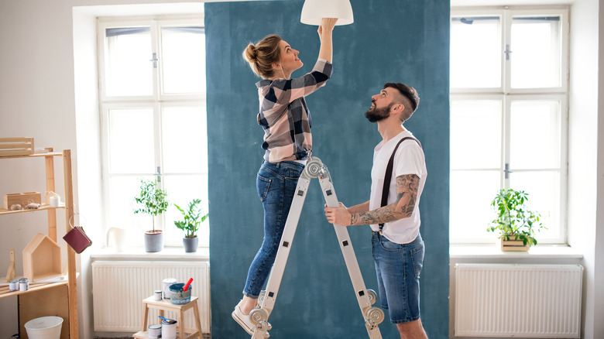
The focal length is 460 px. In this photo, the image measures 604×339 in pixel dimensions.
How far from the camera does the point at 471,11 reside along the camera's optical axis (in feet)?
13.0

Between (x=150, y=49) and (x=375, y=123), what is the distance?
2132mm

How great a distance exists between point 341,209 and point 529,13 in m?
2.88

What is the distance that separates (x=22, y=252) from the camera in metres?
3.78

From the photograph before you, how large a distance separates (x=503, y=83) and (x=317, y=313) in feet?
8.17

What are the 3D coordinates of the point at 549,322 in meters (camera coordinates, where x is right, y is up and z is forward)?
(1.98, -1.22, 3.71)

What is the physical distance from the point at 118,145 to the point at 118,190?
41 cm

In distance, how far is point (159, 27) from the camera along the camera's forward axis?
13.4 ft

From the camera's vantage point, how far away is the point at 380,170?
95.3 inches

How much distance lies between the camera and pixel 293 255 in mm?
3568

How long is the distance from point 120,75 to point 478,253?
11.4 ft

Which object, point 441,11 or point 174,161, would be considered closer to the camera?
point 441,11

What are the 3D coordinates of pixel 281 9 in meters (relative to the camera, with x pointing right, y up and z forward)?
(-0.15, 1.20, 3.47)

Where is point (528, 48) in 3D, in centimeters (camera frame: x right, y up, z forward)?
(197, 105, 404)

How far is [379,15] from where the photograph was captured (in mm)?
3445

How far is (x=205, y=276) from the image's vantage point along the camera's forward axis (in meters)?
3.81

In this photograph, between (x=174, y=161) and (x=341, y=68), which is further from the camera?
(x=174, y=161)

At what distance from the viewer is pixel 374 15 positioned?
11.3 ft

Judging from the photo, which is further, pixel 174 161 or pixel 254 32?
pixel 174 161

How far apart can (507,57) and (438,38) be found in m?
0.94

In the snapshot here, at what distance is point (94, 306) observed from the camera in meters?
3.87
